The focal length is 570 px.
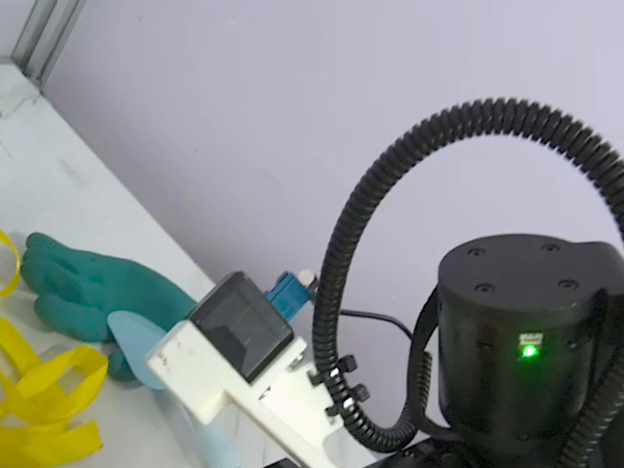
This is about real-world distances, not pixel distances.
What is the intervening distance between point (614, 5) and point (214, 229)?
17.74 inches

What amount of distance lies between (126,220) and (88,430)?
0.256 metres

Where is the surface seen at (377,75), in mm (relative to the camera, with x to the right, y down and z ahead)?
(66, -143, 598)

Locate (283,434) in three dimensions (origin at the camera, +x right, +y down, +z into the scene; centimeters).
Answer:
(-1.0, 6.7, 19.4)

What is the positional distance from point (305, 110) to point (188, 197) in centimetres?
17.5

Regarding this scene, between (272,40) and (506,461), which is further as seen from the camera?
(272,40)

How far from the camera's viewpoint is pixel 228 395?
0.192 meters

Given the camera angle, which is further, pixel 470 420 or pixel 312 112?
pixel 312 112

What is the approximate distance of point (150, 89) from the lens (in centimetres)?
68.0

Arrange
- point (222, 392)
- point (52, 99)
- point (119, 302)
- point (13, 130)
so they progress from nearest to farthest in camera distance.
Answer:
point (222, 392), point (119, 302), point (13, 130), point (52, 99)

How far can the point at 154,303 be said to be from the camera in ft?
1.697

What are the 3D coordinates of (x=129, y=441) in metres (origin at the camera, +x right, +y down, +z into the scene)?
(-0.137, 0.147, 0.412)

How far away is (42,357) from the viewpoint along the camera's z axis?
1.358 feet

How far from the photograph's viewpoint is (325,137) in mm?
631

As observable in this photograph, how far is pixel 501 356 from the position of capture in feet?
0.631

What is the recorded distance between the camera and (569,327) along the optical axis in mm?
188

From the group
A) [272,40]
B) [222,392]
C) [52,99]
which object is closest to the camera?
[222,392]

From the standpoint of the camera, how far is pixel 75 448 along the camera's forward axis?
1.209 ft

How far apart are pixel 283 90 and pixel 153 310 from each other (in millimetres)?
262

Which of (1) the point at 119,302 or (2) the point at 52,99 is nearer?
(1) the point at 119,302

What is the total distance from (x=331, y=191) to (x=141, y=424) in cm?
31.7

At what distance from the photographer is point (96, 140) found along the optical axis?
717 millimetres

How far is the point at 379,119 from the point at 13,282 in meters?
0.371
